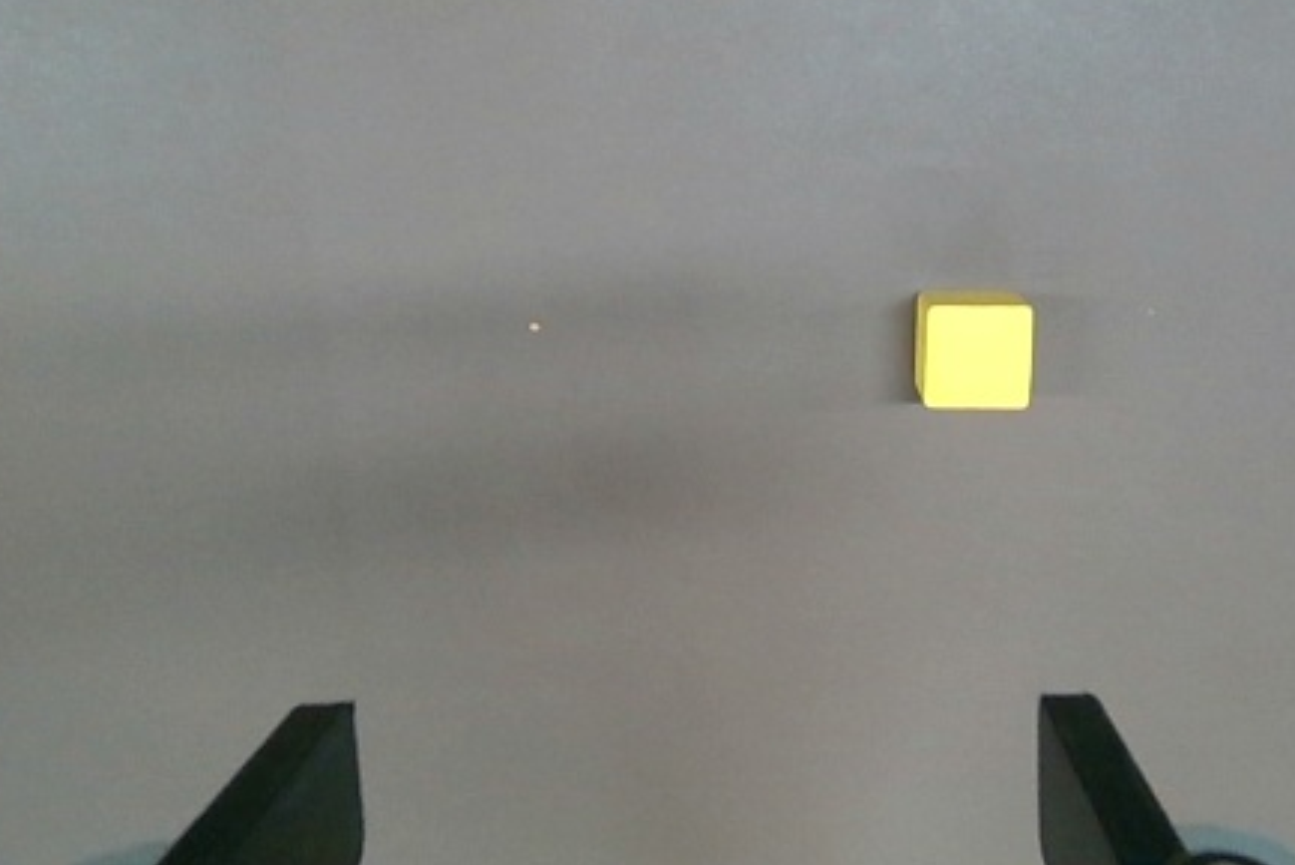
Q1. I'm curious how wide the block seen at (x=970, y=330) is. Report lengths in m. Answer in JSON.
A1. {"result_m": 0.055}

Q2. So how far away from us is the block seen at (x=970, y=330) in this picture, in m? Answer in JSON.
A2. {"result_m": 0.547}

